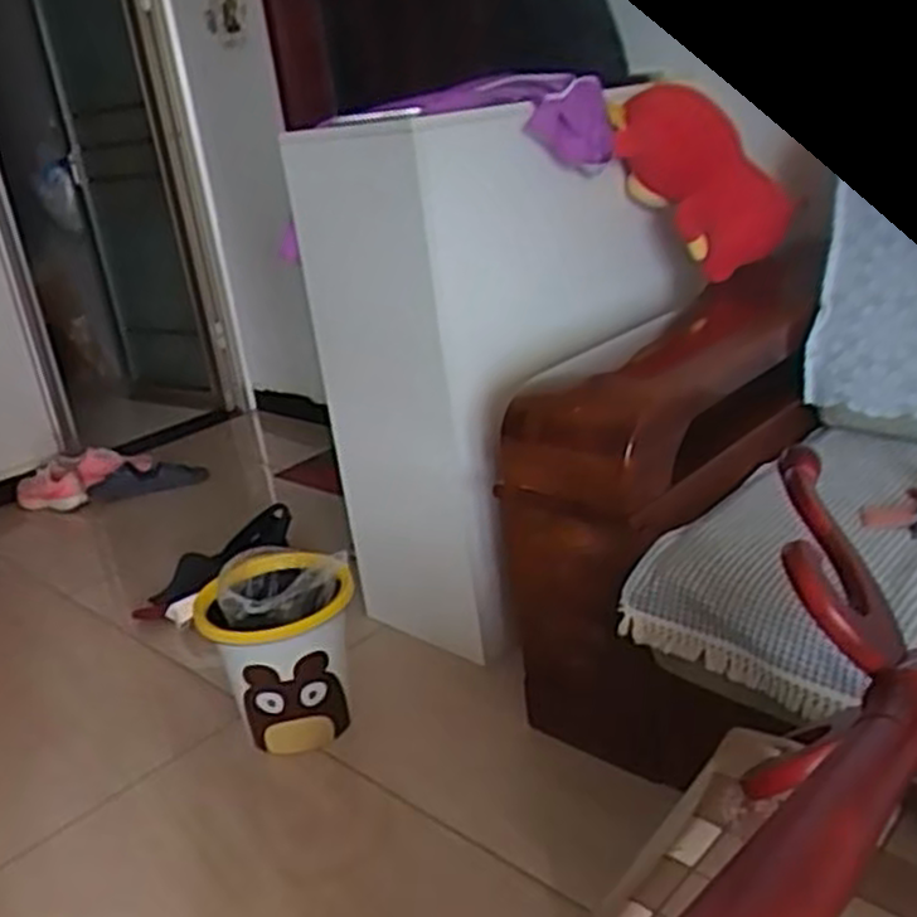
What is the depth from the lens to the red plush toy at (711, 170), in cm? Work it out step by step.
Edge pixels: (632, 95), (758, 260)
Actual size across the view: about 36.3 cm
Apparent size = sqrt((758 - 632)^2 + (260 - 95)^2) = 208 px
Focal length: about 940 px
Distance from the camera = focal length * actual size / apparent size = 940 * 36.3 / 208 = 164.0 cm
